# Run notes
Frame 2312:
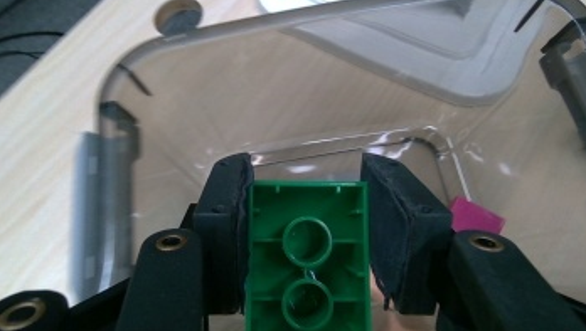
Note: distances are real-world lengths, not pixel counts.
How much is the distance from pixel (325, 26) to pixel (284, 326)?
About 15.5 cm
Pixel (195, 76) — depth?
About 20.8 cm
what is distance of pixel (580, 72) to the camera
About 18.2 cm
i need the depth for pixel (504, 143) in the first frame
About 29.4 cm
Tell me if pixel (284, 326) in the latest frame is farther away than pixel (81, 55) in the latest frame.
No
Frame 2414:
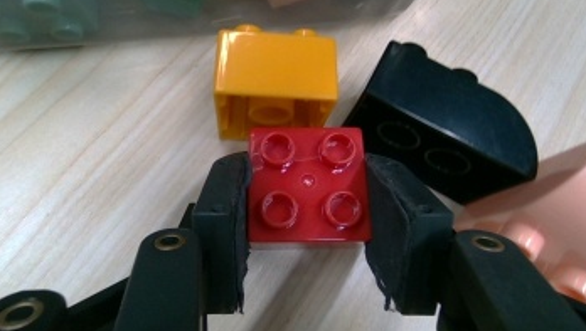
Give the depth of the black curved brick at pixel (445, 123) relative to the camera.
About 9.7 cm
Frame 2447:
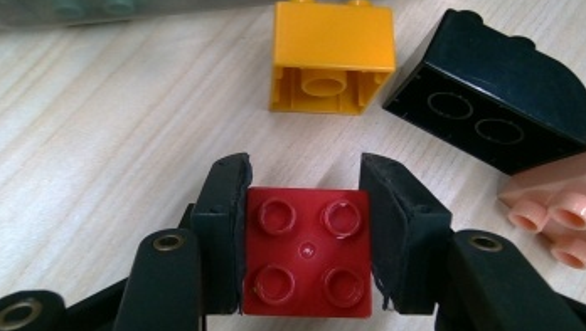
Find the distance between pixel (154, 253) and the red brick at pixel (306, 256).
About 3.5 cm
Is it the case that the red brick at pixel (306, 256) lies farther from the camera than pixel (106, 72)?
No
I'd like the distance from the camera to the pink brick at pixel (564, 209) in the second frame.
About 8.5 cm
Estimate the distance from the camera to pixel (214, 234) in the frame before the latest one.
About 6.9 cm
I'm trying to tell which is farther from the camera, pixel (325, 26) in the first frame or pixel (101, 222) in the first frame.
Pixel (325, 26) in the first frame
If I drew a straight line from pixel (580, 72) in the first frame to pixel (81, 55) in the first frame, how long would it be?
About 38.6 cm
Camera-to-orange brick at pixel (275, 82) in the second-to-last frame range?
About 9.4 cm
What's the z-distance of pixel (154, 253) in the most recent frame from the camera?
About 6.6 cm
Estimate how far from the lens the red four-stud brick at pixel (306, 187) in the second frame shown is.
About 8.6 cm
